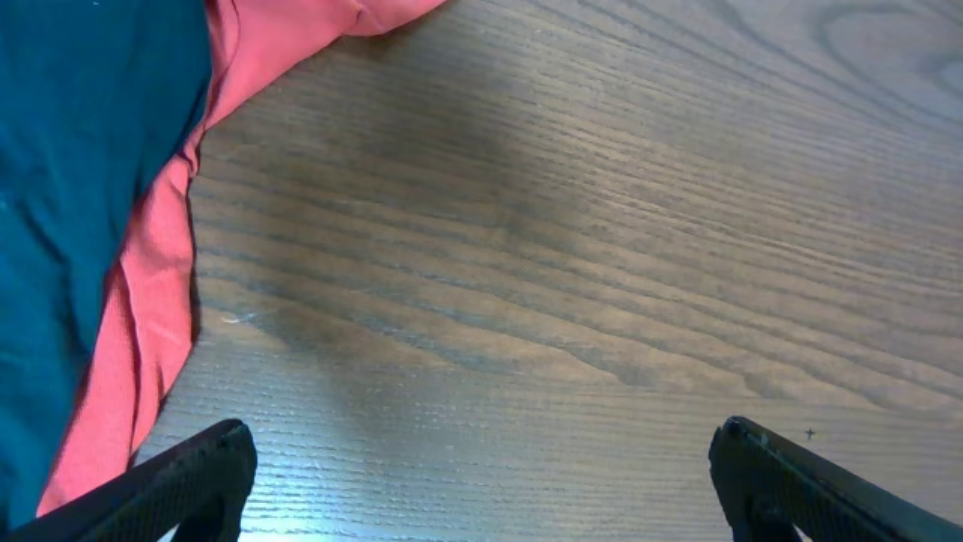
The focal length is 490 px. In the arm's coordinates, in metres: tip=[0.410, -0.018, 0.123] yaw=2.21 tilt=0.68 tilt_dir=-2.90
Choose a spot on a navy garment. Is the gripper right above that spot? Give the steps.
Navy garment: at (106, 59)
Going straight down, the gripper lands at: (395, 390)
Error right in the picture: about -0.111 m
Error up in the picture: about 0.119 m
Picture right, in the arm's axes = (cos(yaw), sin(yaw)) = (cos(2.21), sin(2.21)) = (-0.597, 0.803)
Picture up, in the arm's axes = (-sin(yaw), cos(yaw)) = (-0.803, -0.597)
Move = error right * picture right + error up * picture up = -0.111 * (-0.597, 0.803) + 0.119 * (-0.803, -0.597) = (-0.029, -0.160) m
Goal = tip + move = (0.410, -0.018) + (-0.029, -0.160) = (0.381, -0.178) m
Distance to move = sqrt((-0.029)^2 + (-0.160)^2) = 0.163 m
Lined up (within 0.02 m)? 0.163 >= 0.02, so no
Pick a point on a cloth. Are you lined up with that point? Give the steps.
Cloth: at (268, 32)
Going straight down, the gripper lands at: (395, 390)
Error right in the picture: about -0.062 m
Error up in the picture: about 0.153 m
Picture right, in the arm's axes = (cos(yaw), sin(yaw)) = (cos(2.21), sin(2.21)) = (-0.597, 0.803)
Picture up, in the arm's axes = (-sin(yaw), cos(yaw)) = (-0.803, -0.597)
Move = error right * picture right + error up * picture up = -0.062 * (-0.597, 0.803) + 0.153 * (-0.803, -0.597) = (-0.086, -0.141) m
Goal = tip + move = (0.410, -0.018) + (-0.086, -0.141) = (0.324, -0.159) m
Distance to move = sqrt((-0.086)^2 + (-0.141)^2) = 0.165 m
Lined up (within 0.02 m)? 0.165 >= 0.02, so no
